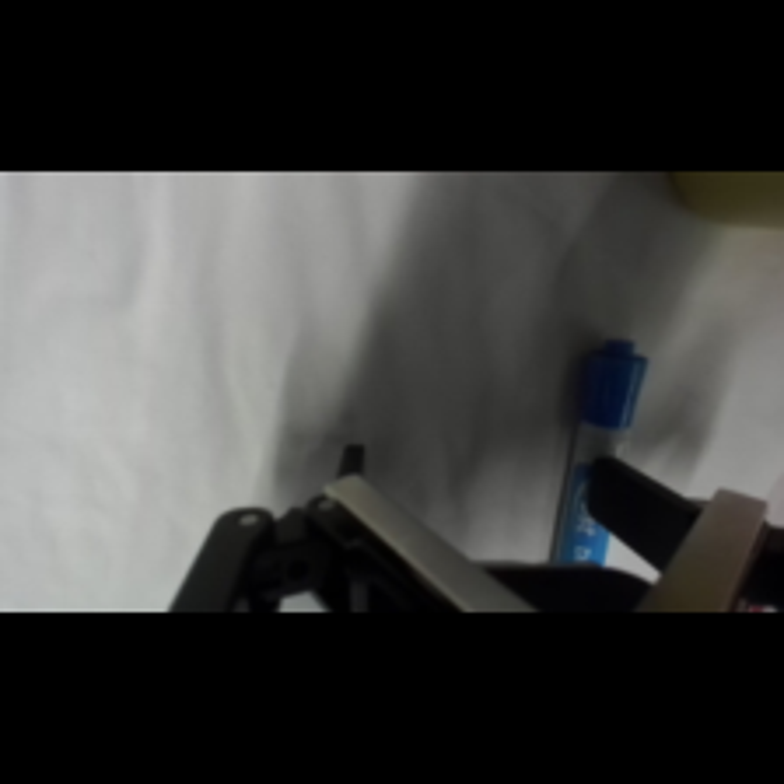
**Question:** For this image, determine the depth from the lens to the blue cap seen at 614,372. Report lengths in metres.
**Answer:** 0.139 m

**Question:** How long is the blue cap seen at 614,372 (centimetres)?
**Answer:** 3.0 cm

